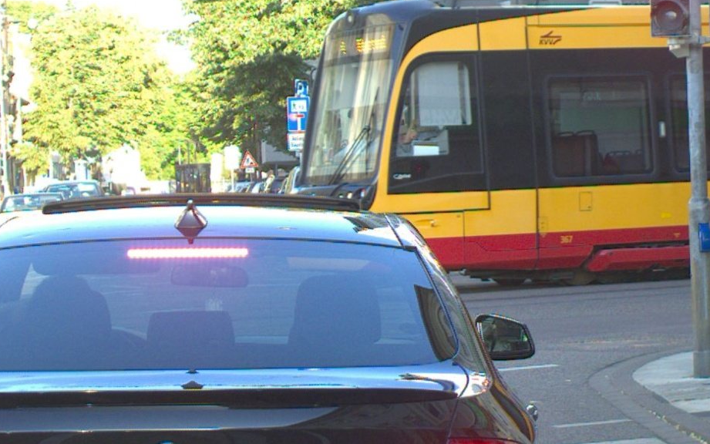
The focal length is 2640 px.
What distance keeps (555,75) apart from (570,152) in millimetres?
910

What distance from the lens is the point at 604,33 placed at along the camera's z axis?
30852 mm

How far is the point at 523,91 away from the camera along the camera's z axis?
30.6 meters

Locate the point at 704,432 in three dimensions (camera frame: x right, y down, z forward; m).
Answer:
(1.97, 1.17, 14.85)

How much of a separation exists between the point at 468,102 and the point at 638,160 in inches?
103

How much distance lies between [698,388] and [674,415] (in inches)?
48.0

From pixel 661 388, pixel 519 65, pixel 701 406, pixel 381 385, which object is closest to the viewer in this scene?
pixel 381 385

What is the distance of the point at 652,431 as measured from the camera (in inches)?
590

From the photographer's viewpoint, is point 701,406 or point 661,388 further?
point 661,388

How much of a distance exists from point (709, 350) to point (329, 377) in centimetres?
1542

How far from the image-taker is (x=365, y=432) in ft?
18.5

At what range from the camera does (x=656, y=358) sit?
2051cm

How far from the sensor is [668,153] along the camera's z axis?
33.7 metres

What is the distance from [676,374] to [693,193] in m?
12.8

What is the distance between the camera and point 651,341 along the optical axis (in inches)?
861

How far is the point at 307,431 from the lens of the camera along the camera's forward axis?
564 centimetres

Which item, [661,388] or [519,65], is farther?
[519,65]

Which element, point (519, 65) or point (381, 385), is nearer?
point (381, 385)

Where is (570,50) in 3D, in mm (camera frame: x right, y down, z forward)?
(2485, -1967, 30528)

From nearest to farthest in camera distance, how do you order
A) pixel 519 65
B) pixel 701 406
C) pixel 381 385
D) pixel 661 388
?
pixel 381 385
pixel 701 406
pixel 661 388
pixel 519 65

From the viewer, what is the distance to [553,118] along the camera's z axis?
30591 mm

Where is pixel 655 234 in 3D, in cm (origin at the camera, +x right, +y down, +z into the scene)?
(353, 15, 3108)

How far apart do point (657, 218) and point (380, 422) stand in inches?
1014
